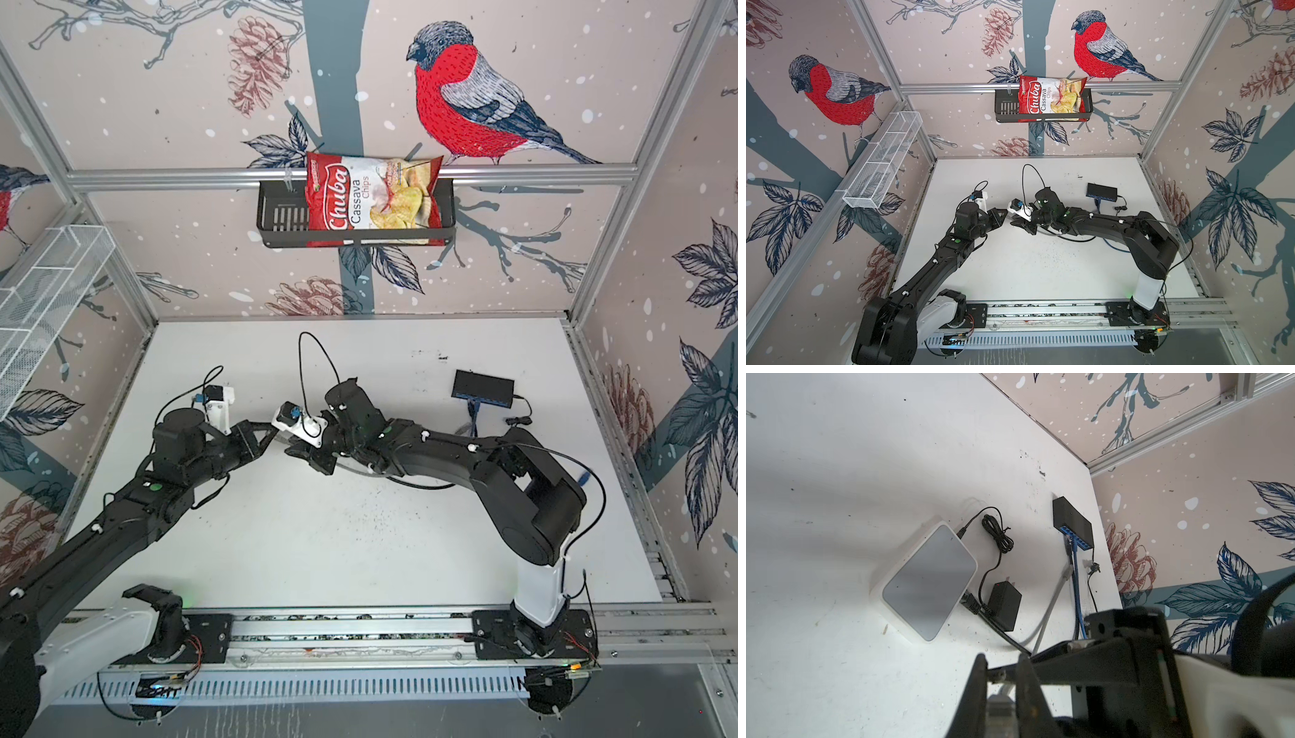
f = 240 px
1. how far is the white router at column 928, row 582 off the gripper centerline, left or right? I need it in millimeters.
For the white router at column 928, row 582: 68 mm left.
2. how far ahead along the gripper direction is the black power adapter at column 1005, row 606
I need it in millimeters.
Around 162 mm to go.
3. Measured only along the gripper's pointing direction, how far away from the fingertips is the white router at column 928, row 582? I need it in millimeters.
Looks like 122 mm.
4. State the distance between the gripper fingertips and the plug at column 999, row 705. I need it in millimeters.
roughly 20 mm
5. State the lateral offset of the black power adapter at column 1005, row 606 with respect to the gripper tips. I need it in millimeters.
10 mm right.
